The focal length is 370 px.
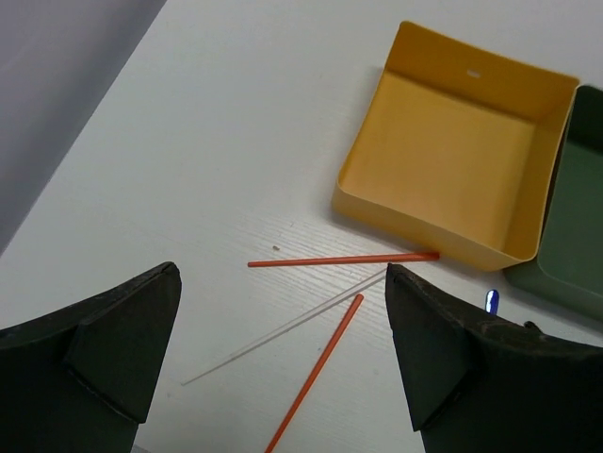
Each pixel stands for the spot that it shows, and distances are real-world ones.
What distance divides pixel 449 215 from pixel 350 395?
0.203 m

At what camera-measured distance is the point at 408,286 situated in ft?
0.389

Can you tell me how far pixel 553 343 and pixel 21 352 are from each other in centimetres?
9.7

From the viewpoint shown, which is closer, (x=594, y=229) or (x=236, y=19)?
(x=594, y=229)

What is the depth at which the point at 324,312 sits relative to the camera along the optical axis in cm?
35.1

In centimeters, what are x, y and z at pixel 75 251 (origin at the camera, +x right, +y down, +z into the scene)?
(-21.9, 2.1, 36.8)

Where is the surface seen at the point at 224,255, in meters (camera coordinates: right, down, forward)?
(-0.069, 0.025, 0.367)

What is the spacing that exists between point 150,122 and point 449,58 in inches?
13.00

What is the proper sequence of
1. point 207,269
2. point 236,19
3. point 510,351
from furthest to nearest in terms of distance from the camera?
point 236,19, point 207,269, point 510,351

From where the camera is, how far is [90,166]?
1.296 feet

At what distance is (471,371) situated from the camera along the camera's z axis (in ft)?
0.248

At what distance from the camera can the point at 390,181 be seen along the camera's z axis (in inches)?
15.38

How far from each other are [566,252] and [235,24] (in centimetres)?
45.2

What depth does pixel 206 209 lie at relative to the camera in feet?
1.251

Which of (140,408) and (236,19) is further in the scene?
(236,19)

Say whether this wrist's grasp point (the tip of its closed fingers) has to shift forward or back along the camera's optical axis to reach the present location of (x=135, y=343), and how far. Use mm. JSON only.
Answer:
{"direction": "back", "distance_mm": 41}

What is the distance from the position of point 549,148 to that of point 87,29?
50.5 centimetres

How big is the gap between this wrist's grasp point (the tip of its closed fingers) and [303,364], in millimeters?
217

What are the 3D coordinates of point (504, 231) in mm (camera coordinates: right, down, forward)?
(214, 2, 373)

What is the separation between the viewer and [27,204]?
1.286 ft

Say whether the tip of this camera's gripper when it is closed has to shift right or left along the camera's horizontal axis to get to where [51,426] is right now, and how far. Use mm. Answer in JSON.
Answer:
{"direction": "left", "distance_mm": 43}

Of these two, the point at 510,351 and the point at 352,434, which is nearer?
the point at 510,351

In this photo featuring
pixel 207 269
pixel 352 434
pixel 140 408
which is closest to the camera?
pixel 140 408

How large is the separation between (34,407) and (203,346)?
287 millimetres

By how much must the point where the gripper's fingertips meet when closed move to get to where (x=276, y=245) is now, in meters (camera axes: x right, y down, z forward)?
(-0.012, -0.001, 0.221)

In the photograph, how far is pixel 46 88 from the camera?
38.9cm

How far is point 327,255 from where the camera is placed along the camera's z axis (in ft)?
1.206
